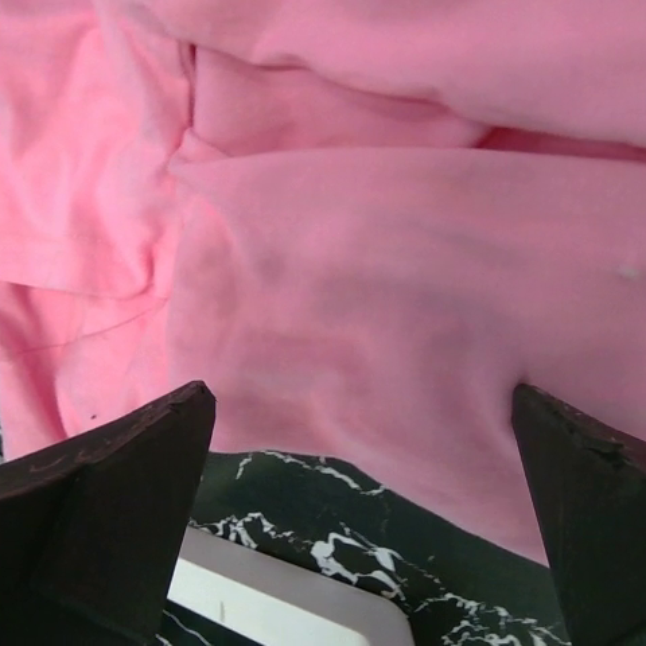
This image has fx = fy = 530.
Centering the tool tip on the pink cloth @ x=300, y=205 calls for a sideways translation of 0.7 in left.
The gripper's remaining advance to be level with the pink cloth is 1.5 in.
